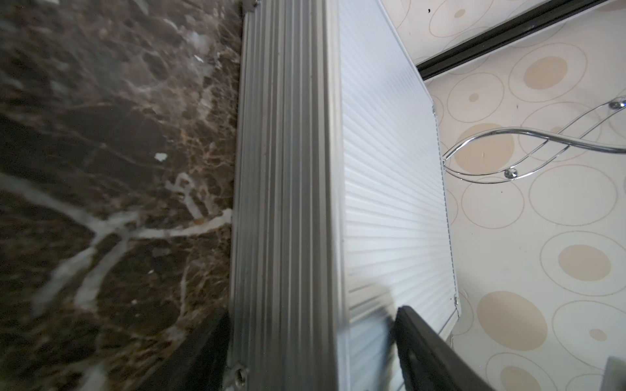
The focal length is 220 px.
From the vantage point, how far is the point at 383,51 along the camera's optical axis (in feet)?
0.44

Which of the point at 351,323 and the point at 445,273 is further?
the point at 445,273

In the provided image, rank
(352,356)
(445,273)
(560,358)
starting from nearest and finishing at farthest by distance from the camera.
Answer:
1. (352,356)
2. (445,273)
3. (560,358)

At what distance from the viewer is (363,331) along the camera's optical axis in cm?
7.5

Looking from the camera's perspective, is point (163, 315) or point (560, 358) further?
point (560, 358)

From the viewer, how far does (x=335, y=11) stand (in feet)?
0.29

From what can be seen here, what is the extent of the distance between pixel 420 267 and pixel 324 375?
0.10m

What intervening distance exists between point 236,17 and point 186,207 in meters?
0.11

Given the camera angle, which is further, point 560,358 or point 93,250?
point 560,358

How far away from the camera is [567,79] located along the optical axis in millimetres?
408

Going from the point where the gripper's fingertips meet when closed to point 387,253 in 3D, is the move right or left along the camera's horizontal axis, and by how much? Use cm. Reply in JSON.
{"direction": "right", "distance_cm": 3.5}

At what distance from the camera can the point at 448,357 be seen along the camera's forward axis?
0.07 meters

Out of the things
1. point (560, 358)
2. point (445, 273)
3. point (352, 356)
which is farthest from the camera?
point (560, 358)

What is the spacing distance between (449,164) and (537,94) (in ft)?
0.62

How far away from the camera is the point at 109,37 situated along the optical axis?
0.08 m

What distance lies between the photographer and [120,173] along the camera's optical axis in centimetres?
8.1

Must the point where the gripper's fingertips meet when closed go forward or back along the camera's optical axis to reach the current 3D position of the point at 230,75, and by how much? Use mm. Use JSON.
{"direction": "forward", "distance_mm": 27}

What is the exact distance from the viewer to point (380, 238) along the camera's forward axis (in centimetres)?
9.6

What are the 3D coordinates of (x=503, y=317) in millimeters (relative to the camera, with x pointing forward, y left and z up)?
(447, -395, -234)

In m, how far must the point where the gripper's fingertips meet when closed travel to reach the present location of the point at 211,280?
0.05

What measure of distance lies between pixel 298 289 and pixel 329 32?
8.8cm

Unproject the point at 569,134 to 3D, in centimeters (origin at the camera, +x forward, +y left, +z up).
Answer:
(40.3, -47.9, 10.5)

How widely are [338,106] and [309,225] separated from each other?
0.04 metres

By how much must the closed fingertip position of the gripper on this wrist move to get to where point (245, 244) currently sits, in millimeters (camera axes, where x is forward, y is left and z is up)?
(1, 29, 30)

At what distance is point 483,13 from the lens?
0.43 m

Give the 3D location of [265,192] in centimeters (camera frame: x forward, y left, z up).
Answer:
(9.2, 1.9, 0.1)

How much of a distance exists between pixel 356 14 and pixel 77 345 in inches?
6.59
